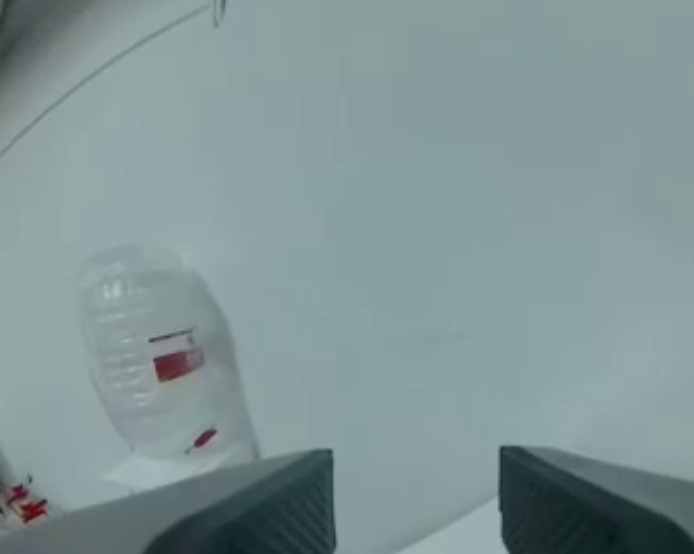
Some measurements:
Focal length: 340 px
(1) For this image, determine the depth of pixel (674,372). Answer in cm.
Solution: Somewhere near 53.4 cm.
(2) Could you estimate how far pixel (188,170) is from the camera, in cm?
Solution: It's about 90.9 cm away.
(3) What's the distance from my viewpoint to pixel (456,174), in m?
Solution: About 0.685 m.
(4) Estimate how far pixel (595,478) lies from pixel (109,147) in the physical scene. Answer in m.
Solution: The distance is about 1.378 m.
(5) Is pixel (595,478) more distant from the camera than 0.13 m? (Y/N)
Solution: N
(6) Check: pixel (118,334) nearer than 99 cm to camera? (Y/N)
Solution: Y
